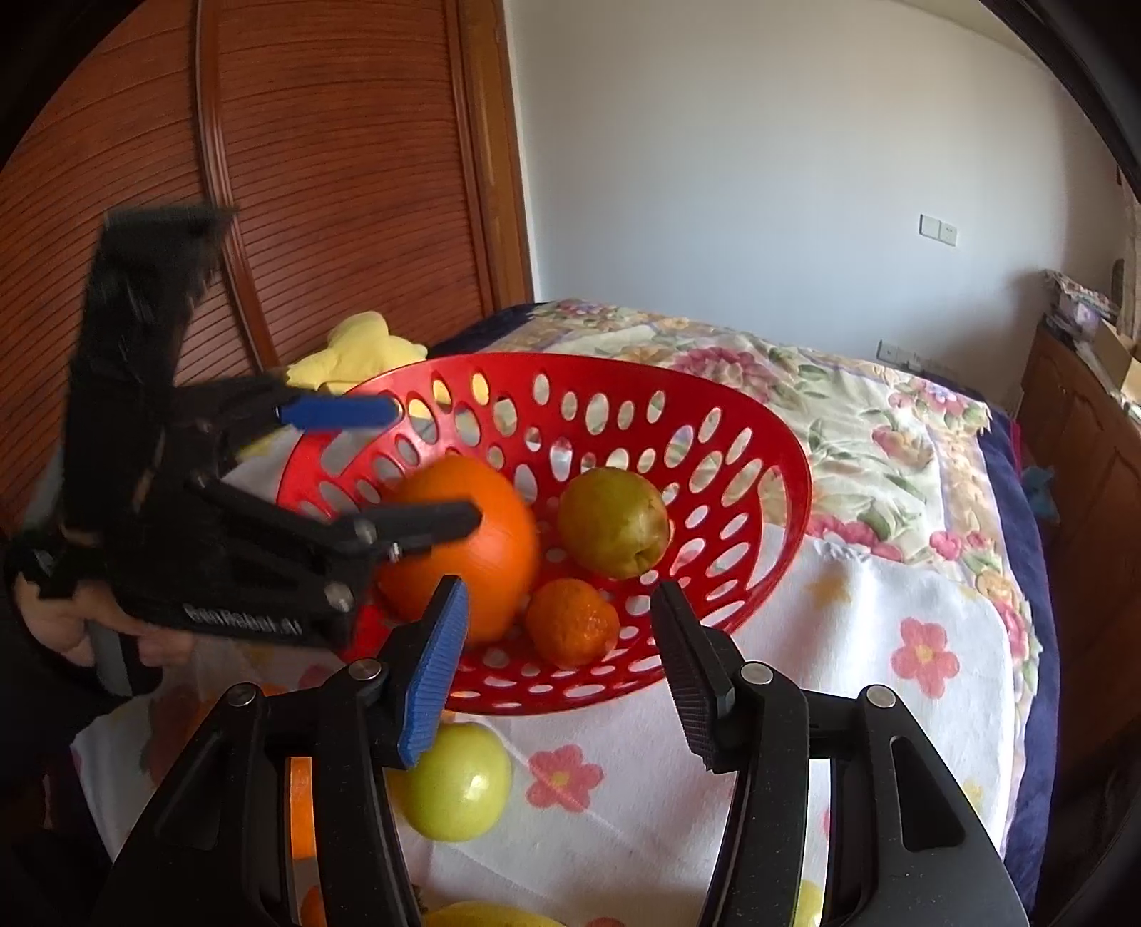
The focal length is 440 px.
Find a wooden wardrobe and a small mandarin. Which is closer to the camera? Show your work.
Wooden wardrobe: at (321, 178), depth: about 66.1 cm
Small mandarin: at (574, 615), depth: about 18.4 cm
Comparison: 18.4 < 66.1
Closer: small mandarin
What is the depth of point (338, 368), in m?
0.638
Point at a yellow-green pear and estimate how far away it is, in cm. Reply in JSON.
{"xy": [613, 520], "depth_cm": 21.4}
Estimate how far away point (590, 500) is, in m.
0.226
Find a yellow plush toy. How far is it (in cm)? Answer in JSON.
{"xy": [360, 350], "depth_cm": 65.2}
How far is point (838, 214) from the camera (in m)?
1.246
